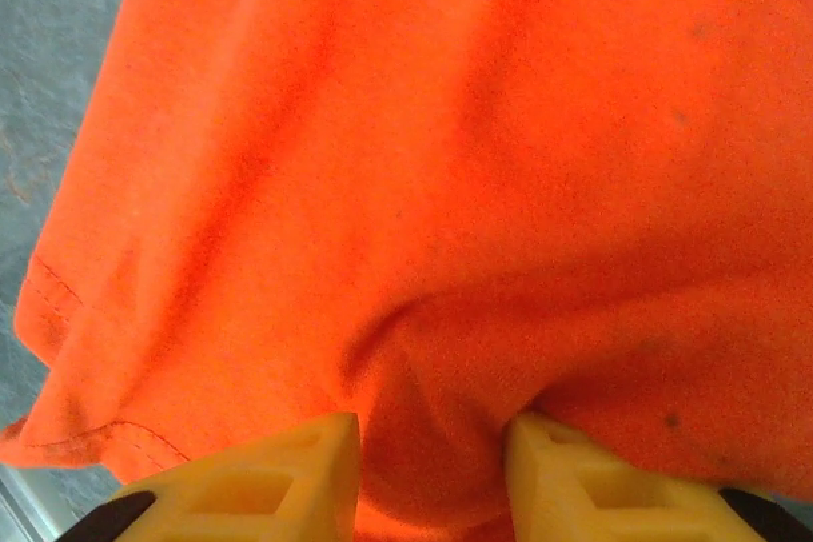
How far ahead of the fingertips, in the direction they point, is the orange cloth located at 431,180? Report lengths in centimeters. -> 1.9 cm.
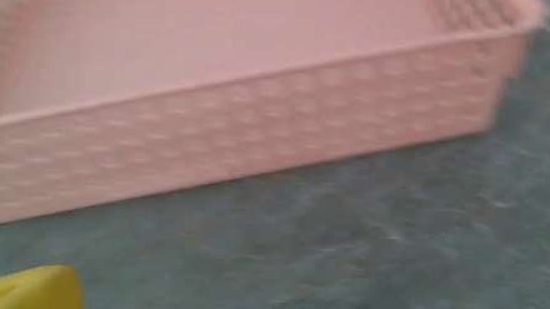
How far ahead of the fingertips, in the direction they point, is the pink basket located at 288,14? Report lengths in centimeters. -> 29.6 cm.
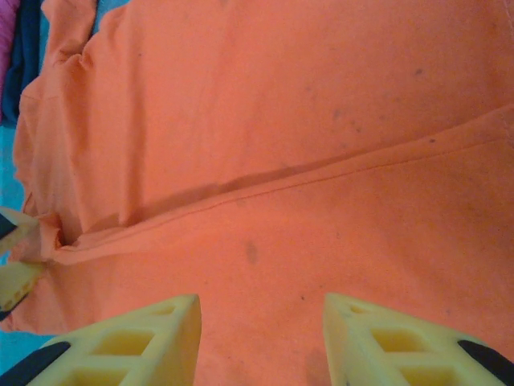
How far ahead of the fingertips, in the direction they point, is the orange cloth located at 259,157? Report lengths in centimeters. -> 10.2 cm.
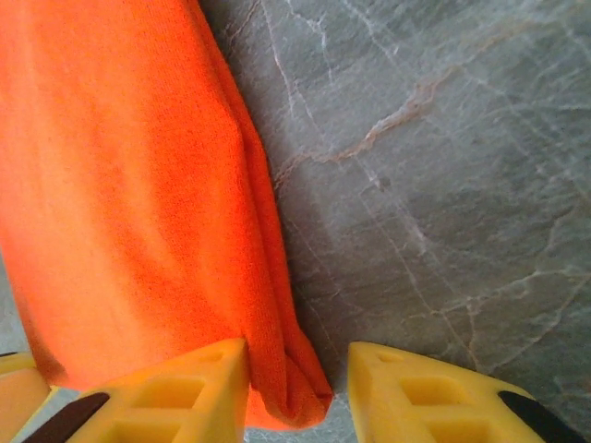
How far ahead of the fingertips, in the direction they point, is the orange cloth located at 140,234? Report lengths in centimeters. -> 2.5 cm.
